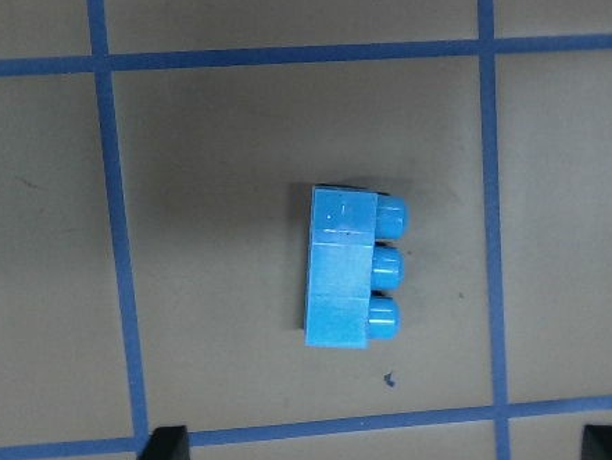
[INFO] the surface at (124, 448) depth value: 0.432 m
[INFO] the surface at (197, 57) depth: 0.398 m
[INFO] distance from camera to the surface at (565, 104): 0.405 m
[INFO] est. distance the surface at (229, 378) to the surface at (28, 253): 0.149 m
